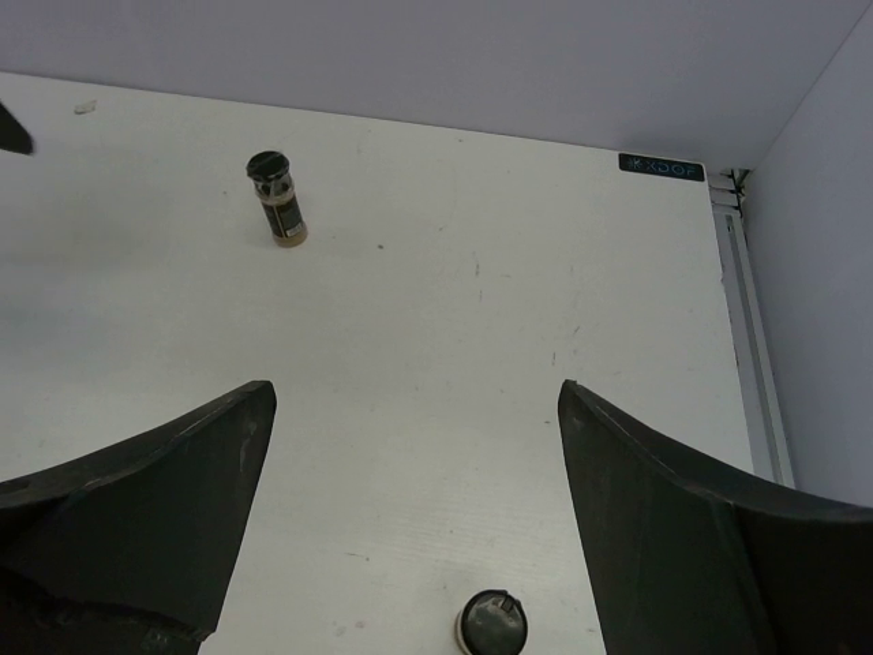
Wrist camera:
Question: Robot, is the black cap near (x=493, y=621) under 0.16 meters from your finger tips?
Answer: No

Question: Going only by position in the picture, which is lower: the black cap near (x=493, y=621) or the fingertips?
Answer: The black cap near (x=493, y=621)

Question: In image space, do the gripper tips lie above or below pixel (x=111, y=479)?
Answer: Above

